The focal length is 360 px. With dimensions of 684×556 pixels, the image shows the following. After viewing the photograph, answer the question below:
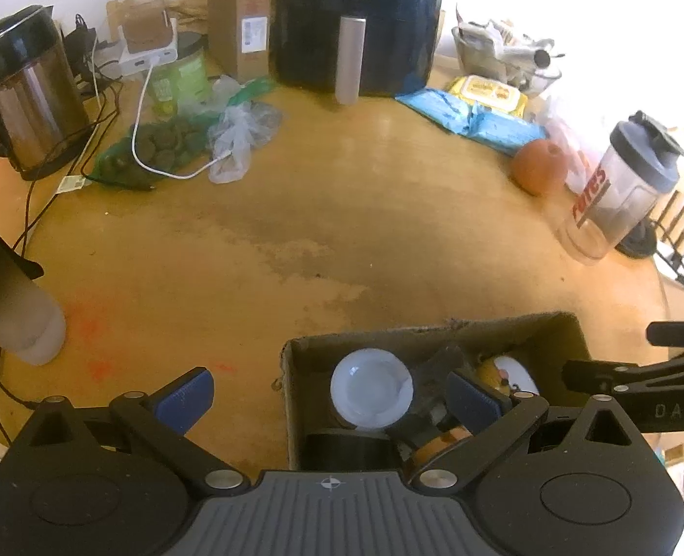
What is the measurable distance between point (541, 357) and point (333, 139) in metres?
0.367

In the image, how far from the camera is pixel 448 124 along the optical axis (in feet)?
1.585

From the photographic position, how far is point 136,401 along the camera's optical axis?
0.286 feet

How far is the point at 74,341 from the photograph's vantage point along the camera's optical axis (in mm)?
284

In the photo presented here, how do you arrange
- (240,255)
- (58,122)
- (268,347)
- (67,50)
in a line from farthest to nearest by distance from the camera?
(67,50)
(58,122)
(240,255)
(268,347)

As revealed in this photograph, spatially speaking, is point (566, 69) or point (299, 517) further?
point (566, 69)

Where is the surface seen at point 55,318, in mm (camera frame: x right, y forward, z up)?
(-285, 277, -38)

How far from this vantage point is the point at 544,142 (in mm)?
406

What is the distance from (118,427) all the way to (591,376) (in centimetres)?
20.9

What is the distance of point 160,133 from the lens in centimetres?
38.7

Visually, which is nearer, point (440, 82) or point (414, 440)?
point (414, 440)

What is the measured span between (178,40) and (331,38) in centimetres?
22.5

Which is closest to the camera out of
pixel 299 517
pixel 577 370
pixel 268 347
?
pixel 299 517

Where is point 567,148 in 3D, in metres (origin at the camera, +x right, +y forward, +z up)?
(0.339, 0.443, 0.195)

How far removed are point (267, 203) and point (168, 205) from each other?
0.388 feet

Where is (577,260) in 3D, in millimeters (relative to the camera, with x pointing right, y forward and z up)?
(297, 386, 25)

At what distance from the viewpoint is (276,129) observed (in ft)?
1.523

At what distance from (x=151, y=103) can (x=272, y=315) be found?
443 millimetres

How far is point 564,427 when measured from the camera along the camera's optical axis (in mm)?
79

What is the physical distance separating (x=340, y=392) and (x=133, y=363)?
195 mm

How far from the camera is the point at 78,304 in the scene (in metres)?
0.305

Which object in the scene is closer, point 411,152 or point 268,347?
point 268,347

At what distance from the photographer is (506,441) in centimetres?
7.0
